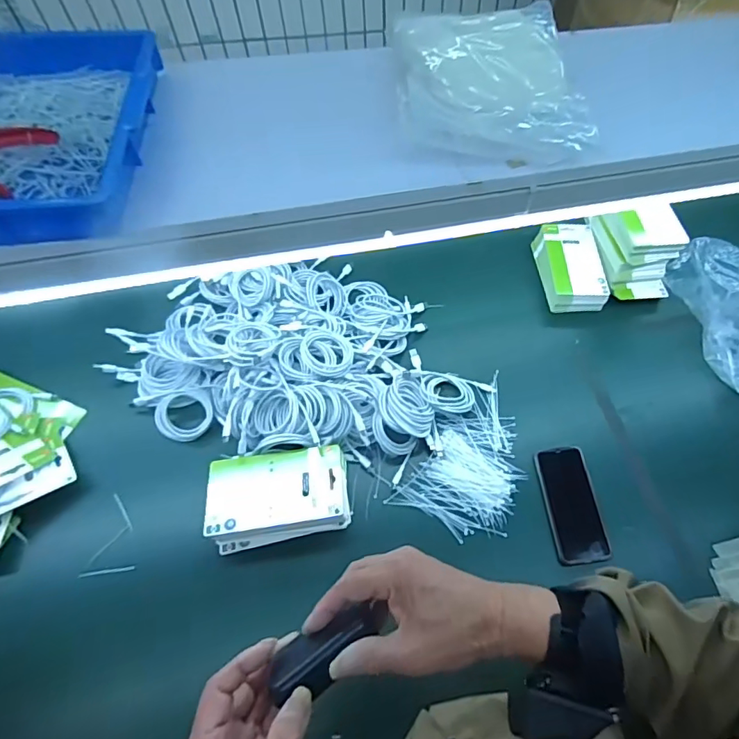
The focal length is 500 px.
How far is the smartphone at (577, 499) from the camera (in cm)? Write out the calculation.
Opposite edges: (557, 448), (586, 565)
Actual size across the line of sight: about 18.0 cm
Size in pixels = sqrt((586 - 557)^2 + (565 - 448)^2) = 121 px
Depth = focal length * actual size / size in pixels = 500 * 18.0 / 121 = 74.4 cm
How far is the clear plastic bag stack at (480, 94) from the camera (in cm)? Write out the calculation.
Opposite edges: (398, 105), (588, 105)
Actual size across the line of sight: about 20.5 cm
Size in pixels = 588 - 398 = 190 px
Depth = focal length * actual size / size in pixels = 500 * 20.5 / 190 = 53.9 cm
